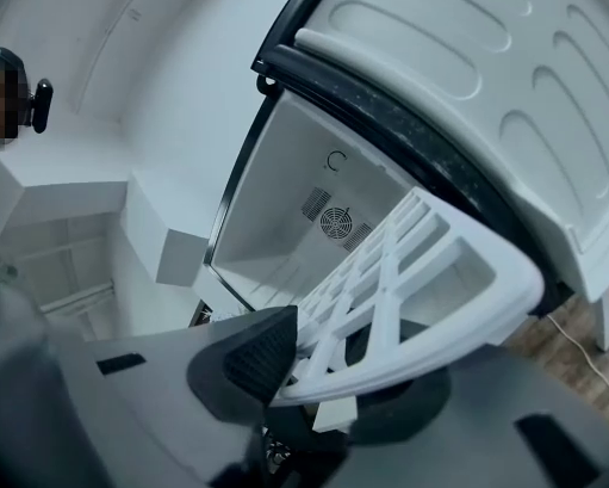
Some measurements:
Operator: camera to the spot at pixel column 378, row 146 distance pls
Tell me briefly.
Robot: The spot at pixel column 378, row 146 sits 14.2cm from the camera.
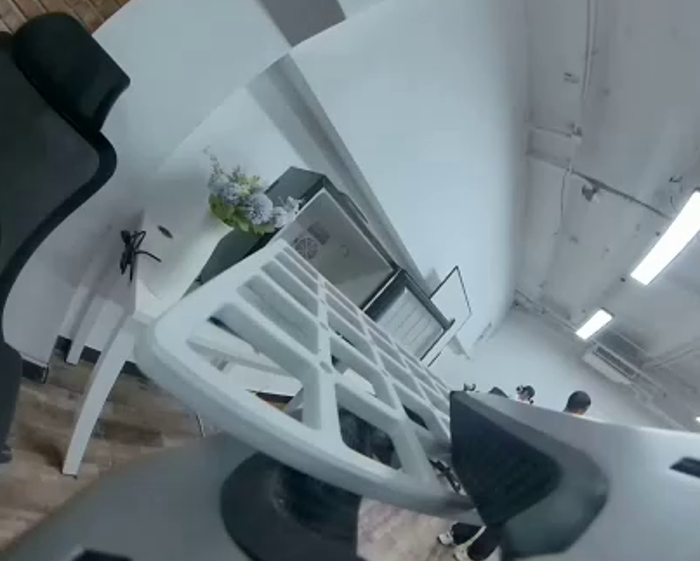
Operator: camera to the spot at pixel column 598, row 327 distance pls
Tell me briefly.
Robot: The spot at pixel column 598, row 327 sits 231.0cm from the camera.
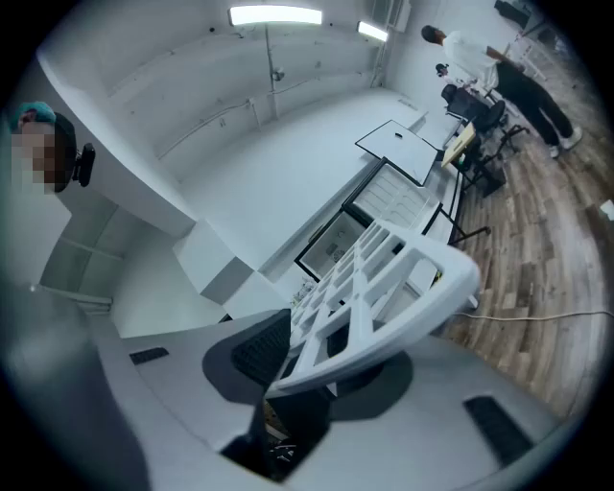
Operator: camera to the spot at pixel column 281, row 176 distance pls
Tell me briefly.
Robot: The spot at pixel column 281, row 176 sits 137.5cm from the camera.
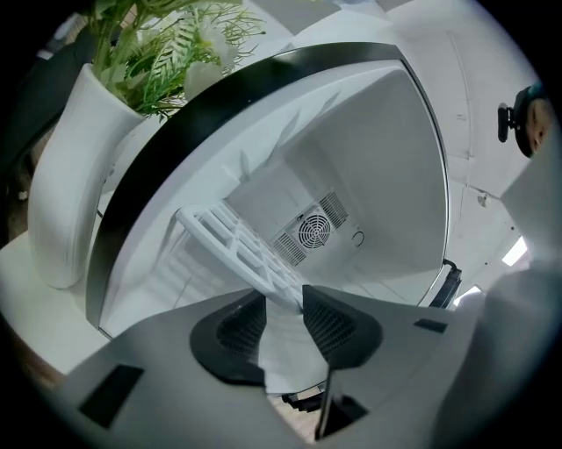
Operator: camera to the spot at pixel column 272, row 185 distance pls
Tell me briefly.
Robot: The spot at pixel column 272, row 185 sits 24.7cm from the camera.
